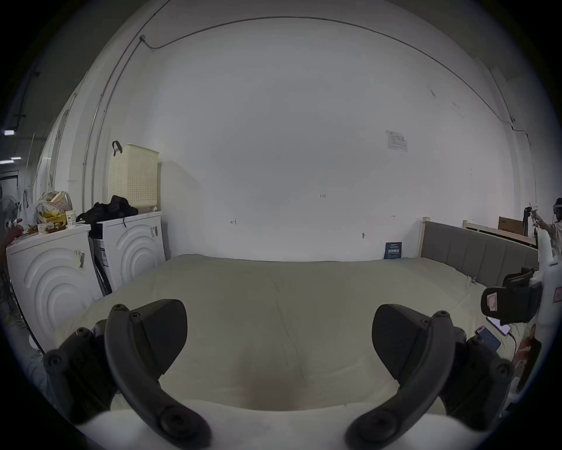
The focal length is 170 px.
Of the spot at (247, 326) and the spot at (220, 170), the shallower in depth is the spot at (247, 326).
From the viewpoint of this photo, the spot at (322, 178) is 112.4 centimeters away.
Measured from the camera, the spot at (305, 197) is 114.8 centimeters away.
The distance between the camera and the spot at (239, 158) comes out to 112.7 centimeters.
The image puts the spot at (377, 222) at a depth of 114.9 centimeters.
The estimated depth of the spot at (268, 178) from the camera is 114.1 centimeters.
